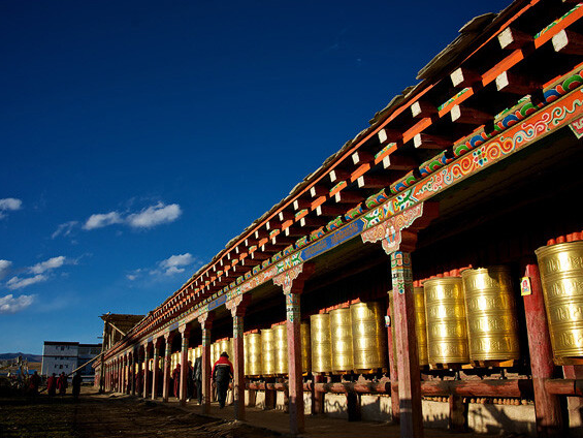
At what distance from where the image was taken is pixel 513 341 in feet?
19.6

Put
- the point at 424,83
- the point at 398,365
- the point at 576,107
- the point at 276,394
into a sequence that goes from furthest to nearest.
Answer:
1. the point at 276,394
2. the point at 398,365
3. the point at 424,83
4. the point at 576,107

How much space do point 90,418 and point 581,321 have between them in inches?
432

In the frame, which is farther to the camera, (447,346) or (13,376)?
(13,376)

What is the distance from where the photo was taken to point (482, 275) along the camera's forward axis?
6173 millimetres

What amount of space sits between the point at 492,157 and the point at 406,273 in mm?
1707

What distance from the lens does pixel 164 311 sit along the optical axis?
57.6 ft

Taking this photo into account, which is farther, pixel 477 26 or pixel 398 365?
pixel 398 365

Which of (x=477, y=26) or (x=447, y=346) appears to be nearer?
(x=477, y=26)

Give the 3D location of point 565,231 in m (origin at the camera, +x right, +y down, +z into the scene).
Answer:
(2.94, 0.14, 5.96)

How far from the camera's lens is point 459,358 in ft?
20.7

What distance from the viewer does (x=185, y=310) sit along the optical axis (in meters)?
15.3

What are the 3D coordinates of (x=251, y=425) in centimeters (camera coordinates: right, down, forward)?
(-67, 340, 891)

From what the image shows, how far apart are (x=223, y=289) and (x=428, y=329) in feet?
19.7

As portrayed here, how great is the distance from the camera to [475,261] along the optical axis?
7.05 metres

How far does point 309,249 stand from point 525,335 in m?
2.98

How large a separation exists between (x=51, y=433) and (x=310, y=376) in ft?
15.9

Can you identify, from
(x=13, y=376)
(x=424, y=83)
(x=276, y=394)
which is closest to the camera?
(x=424, y=83)

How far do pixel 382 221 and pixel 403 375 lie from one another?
1.66 m

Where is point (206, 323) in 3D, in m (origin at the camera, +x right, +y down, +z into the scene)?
(-2.00, 2.47, 12.69)

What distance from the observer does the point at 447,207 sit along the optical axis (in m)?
6.35

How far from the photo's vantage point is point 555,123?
396cm

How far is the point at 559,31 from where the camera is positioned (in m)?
3.61
